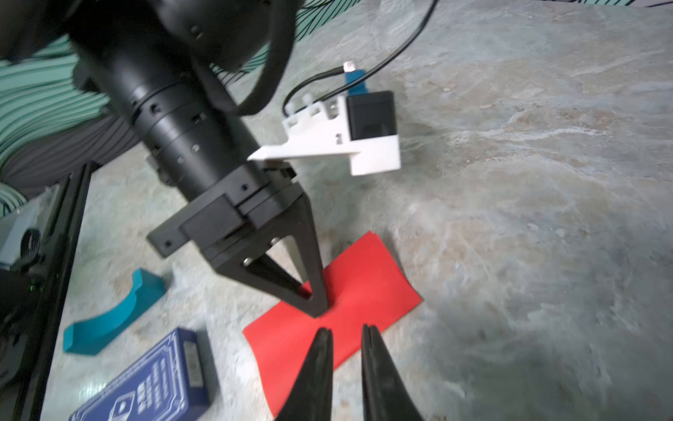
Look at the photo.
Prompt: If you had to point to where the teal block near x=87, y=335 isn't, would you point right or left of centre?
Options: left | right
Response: right

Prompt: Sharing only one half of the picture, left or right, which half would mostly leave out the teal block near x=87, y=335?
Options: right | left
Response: right

